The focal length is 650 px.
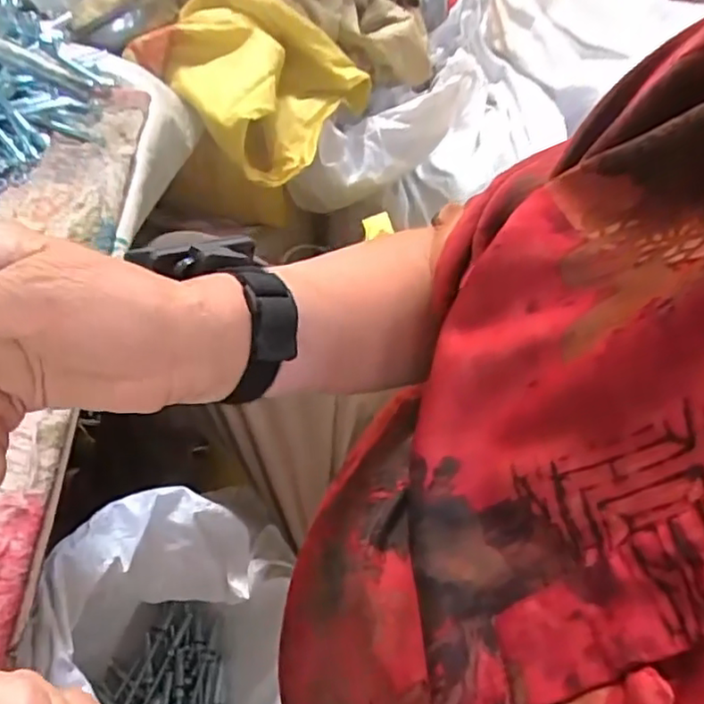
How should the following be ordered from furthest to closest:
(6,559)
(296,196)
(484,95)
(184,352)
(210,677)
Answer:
(484,95) > (296,196) > (210,677) > (6,559) > (184,352)

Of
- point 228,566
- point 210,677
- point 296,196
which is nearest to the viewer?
point 228,566

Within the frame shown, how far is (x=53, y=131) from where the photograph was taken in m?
0.543

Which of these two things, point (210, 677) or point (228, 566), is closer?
point (228, 566)

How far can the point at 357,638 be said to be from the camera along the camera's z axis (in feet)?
0.974

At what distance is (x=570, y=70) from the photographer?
42.51 inches

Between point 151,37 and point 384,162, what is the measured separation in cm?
29.4

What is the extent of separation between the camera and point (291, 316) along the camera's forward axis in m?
0.303

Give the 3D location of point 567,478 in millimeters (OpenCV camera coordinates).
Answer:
(70, 44, 227)

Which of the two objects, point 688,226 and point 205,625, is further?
point 205,625

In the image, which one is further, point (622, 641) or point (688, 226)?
point (688, 226)

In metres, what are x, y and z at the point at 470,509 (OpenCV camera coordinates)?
(0.042, 0.059, 0.244)

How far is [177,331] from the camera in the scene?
263mm

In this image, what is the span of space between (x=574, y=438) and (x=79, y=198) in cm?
41.7

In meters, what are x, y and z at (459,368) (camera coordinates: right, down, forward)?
(0.038, 0.008, 0.252)

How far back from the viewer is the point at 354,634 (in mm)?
298

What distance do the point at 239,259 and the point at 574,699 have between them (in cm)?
23.8

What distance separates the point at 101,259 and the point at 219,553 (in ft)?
1.146

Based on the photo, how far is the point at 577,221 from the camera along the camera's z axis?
0.265 meters

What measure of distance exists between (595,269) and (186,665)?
686mm

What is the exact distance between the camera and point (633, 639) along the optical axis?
194 mm

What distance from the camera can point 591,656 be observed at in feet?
0.660

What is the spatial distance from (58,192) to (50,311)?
31.9 centimetres
